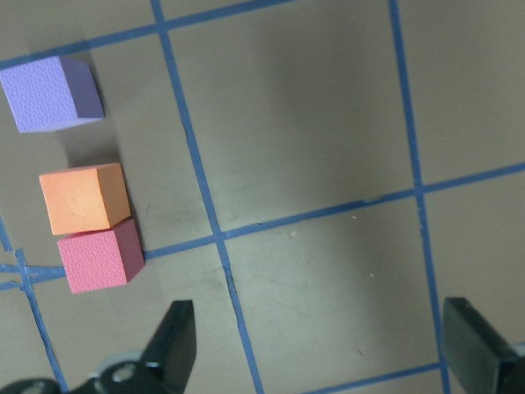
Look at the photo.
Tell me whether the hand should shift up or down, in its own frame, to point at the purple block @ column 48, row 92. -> In the gripper frame, the vertical direction toward the purple block @ column 48, row 92 is up.
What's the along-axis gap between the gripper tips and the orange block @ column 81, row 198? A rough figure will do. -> Approximately 0.25 m.
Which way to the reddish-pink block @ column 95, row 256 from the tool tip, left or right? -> left
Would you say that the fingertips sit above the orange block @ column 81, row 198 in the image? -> No.
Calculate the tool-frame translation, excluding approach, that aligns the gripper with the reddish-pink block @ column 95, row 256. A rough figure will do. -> The gripper should go 0.22 m to the left and 0.07 m down.
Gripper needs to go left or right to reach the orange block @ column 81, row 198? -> For the orange block @ column 81, row 198, it's left.
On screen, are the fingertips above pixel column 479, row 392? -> Yes.
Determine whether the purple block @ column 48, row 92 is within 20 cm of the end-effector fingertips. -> no
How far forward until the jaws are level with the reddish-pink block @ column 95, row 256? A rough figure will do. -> 0.25 m or so.
